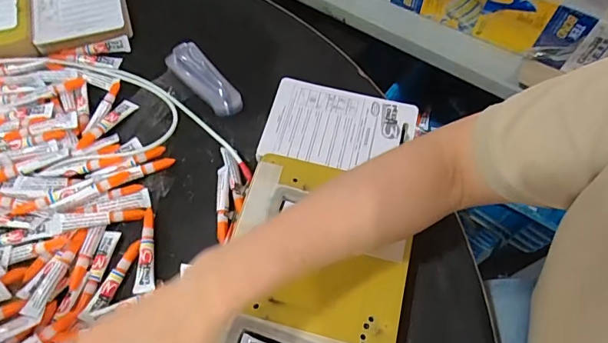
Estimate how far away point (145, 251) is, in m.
0.445
